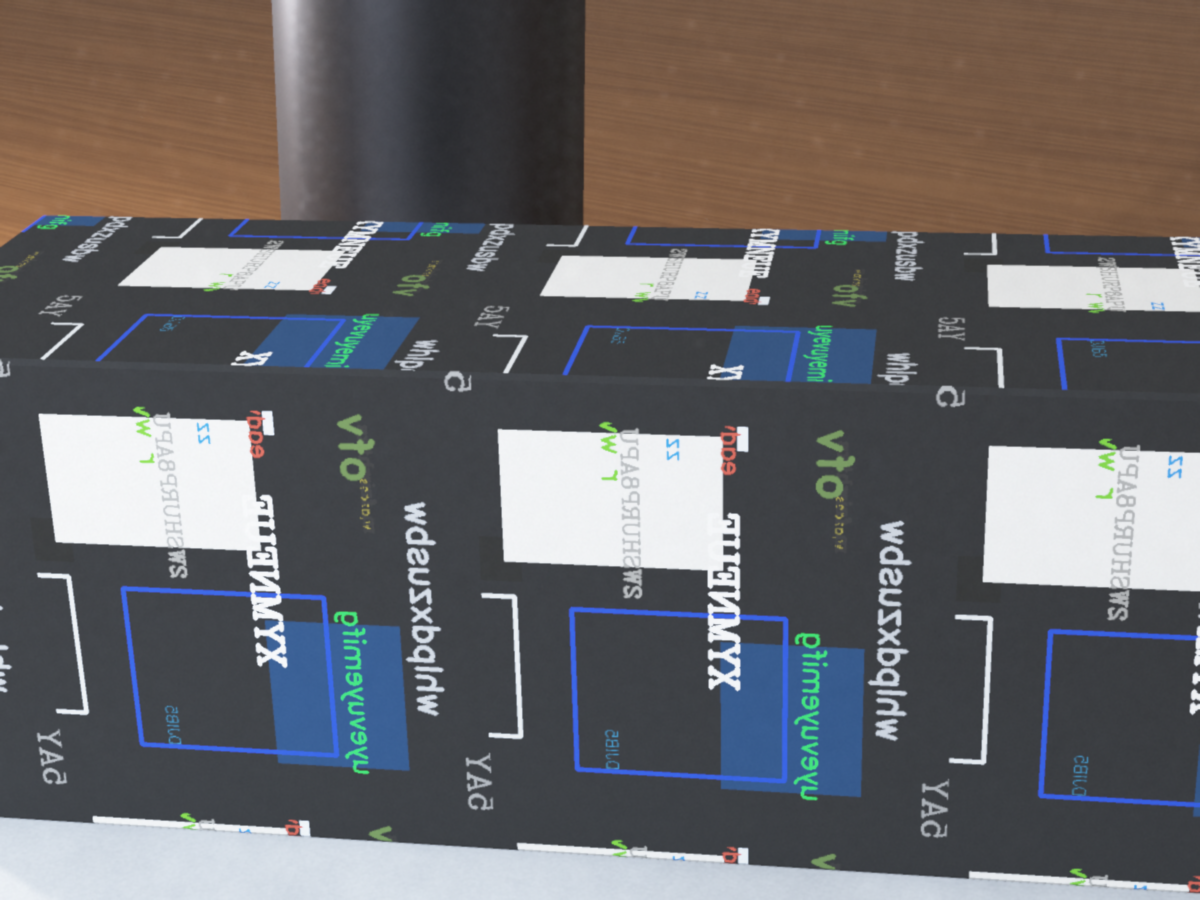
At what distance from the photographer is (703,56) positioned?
62.08 inches

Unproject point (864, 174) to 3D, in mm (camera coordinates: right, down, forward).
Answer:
(155, -161, 1268)

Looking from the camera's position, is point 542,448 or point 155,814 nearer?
point 542,448

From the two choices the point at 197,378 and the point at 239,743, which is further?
the point at 239,743

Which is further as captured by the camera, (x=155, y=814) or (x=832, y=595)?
(x=155, y=814)

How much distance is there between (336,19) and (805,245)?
0.186 meters

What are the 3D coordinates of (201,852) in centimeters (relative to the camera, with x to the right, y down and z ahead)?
(-6.1, 6.1, 33.1)

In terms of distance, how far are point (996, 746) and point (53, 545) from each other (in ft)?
0.461

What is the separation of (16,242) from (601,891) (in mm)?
147

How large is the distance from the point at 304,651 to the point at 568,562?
0.043 meters

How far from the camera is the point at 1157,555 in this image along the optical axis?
294 mm

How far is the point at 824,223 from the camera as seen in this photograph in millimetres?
1178

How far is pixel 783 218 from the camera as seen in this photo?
1189 mm

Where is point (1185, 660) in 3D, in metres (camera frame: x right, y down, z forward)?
(0.081, 0.029, 0.299)

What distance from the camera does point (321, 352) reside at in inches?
12.15

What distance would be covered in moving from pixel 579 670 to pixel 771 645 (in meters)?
0.028

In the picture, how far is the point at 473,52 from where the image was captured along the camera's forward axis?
497 millimetres

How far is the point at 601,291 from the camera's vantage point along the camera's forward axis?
33.1 centimetres

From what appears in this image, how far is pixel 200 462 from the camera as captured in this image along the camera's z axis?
12.23 inches

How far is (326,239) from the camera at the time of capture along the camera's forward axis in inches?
14.19

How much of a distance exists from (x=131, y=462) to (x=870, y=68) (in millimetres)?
1270
